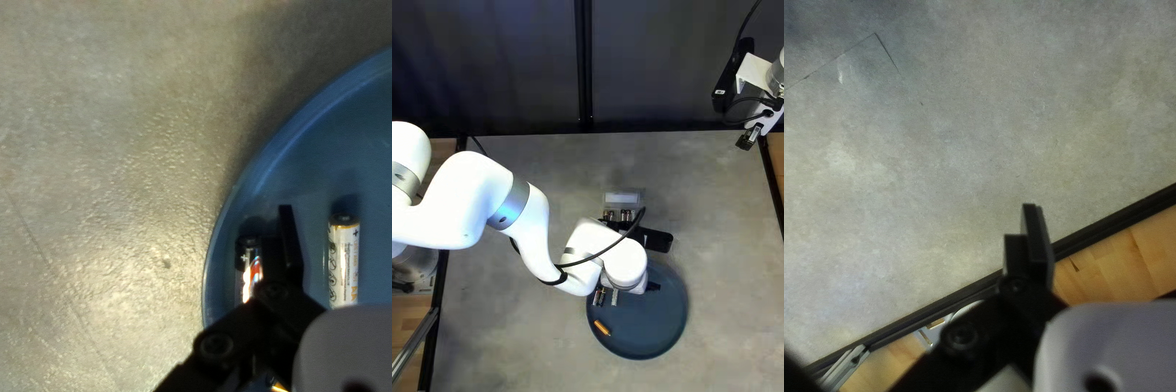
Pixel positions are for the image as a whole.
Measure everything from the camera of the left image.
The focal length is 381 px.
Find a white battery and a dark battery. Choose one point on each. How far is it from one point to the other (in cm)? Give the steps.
White battery: at (344, 261), depth ≈ 17.8 cm
Dark battery: at (250, 268), depth ≈ 17.6 cm
Difference in the image plane ≈ 4.4 cm
Depth difference = 17.8 - 17.6 = 0.2 cm
Distance = sqrt(difference in the image plane^2 + depth difference^2) = sqrt(4.4^2 + 0.2^2) = 4.4 cm
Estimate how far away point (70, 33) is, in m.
0.151
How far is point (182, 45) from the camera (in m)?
0.154
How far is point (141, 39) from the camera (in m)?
0.153
